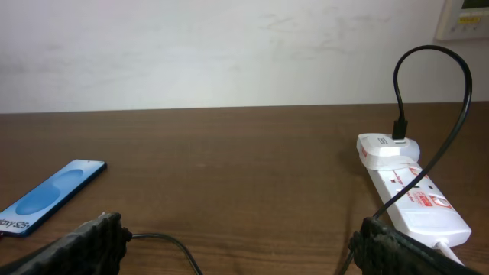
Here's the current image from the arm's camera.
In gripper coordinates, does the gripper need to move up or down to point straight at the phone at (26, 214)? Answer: Down.
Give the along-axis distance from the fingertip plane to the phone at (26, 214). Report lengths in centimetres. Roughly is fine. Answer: 19 centimetres.
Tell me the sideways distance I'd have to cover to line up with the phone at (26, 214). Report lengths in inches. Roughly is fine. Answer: Left 12 inches.
